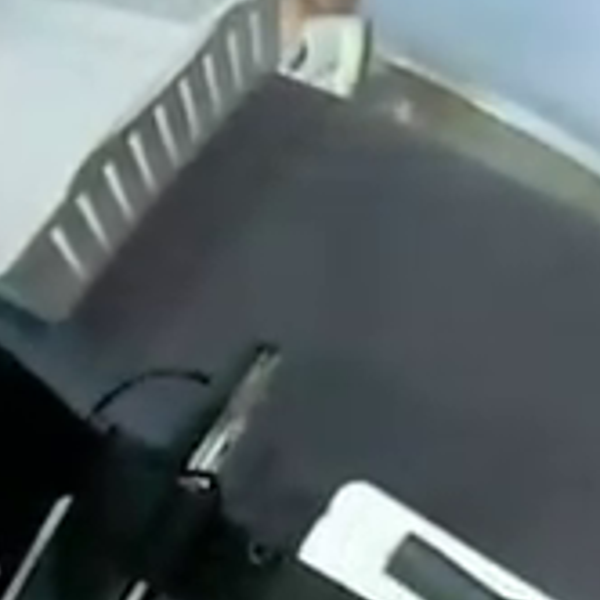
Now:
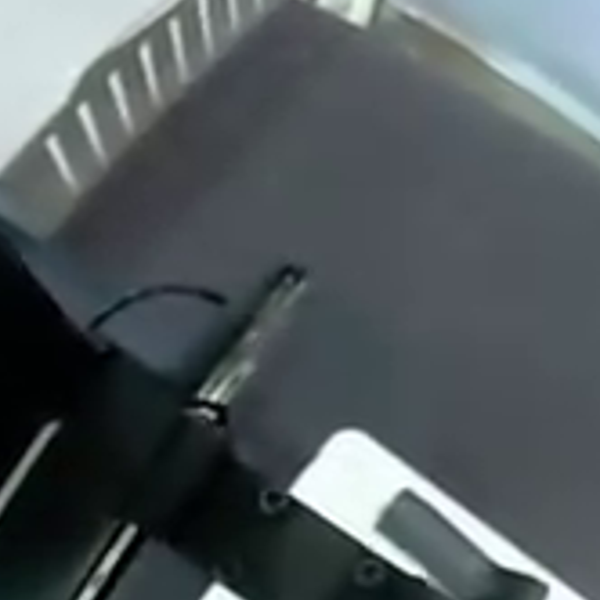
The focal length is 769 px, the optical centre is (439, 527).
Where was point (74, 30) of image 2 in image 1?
[66, 121]
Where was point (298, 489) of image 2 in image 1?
[303, 541]
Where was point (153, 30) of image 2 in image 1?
[140, 120]
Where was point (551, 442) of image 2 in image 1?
[548, 478]
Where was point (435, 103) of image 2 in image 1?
[413, 162]
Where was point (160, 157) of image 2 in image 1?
[159, 237]
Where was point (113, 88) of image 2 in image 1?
[109, 178]
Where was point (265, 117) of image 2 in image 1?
[255, 192]
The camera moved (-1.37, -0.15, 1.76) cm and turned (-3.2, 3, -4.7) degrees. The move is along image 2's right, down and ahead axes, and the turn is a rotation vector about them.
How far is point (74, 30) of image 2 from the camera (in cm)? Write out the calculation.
In image 1: (66, 121)
Lens distortion: too large to triangulate
Depth ≈ 32.8 cm
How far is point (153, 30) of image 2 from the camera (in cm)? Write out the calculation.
In image 1: (140, 120)
Lens distortion: too large to triangulate
Depth ≈ 25.7 cm
